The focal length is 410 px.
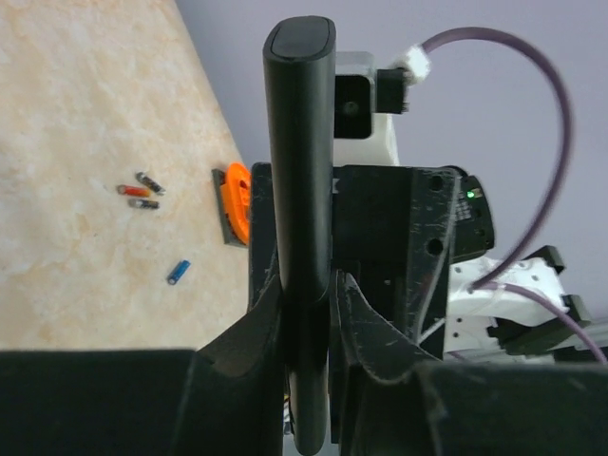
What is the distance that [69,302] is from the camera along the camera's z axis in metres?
0.369

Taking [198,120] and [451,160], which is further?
[451,160]

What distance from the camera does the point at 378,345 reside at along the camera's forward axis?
0.086 meters

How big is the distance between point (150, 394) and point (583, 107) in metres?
0.864

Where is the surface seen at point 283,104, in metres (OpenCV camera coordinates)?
(-0.004, -0.024, 0.080)

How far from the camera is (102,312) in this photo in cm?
39.8

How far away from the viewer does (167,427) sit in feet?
0.109

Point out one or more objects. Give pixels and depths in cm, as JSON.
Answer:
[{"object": "black remote", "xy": [298, 142], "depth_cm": 8.5}, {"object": "batteries", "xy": [133, 191], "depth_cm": 47.8}]

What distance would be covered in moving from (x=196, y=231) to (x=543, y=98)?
635 mm

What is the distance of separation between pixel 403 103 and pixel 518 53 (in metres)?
0.618

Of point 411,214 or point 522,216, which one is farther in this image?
point 522,216

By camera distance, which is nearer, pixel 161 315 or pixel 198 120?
pixel 161 315

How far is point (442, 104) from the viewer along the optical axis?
750mm

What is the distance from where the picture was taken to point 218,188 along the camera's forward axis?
681 mm

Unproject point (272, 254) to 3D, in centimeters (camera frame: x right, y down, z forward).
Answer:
(-1.5, 1.3, 20.1)

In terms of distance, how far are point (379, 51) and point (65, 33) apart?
0.506 m

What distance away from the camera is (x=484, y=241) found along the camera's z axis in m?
0.280

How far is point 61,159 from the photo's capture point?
0.406 m
